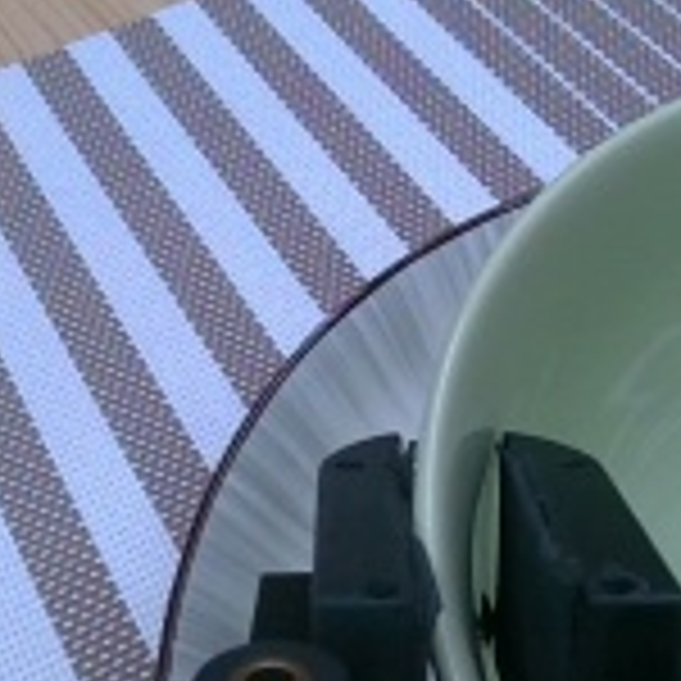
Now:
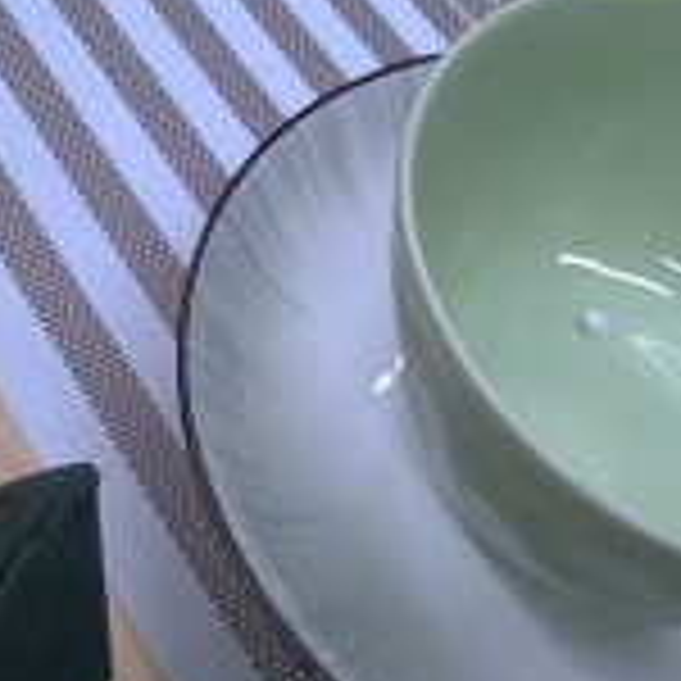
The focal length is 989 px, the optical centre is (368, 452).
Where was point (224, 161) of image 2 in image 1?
[284, 347]
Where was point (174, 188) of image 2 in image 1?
[221, 393]
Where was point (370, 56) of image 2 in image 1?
[478, 189]
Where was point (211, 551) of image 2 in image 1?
out of view
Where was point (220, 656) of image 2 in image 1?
out of view
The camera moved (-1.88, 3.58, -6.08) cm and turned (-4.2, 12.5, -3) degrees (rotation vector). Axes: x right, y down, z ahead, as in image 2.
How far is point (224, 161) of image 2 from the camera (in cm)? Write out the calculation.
Same point in image 1: (284, 347)
Lens distortion: small
With the camera's turn undone = (284, 347) rotated by (4.2, -12.5, 3) degrees = (65, 256)
Shift in x = 65 − 224 = -159 px
Pixels from centre = 65 − 368 = -303 px
Depth = (focal length × move right − pixels from centre × move ahead) / shift = (989 × (-1.88) − (-303) × (-6.08)) / (-159) = (-1859.32 − 1842.24) / (-159) = -3701.56 / (-159) = 23.3 cm
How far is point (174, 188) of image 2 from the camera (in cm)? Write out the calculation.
Same point in image 1: (221, 393)
Lens distortion: small
With the camera's turn undone = (221, 393) rotated by (4.2, -12.5, 3) degrees = (-7, 300)
Shift in x = -7 − 174 = -181 px
Pixels from centre = -7 − 368 = -375 px
Depth = (focal length × move right − pixels from centre × move ahead) / shift = (989 × (-1.88) − (-375) × (-6.08)) / (-181) = (-1859.32 − 2280) / (-181) = -4139.32 / (-181) = 22.9 cm
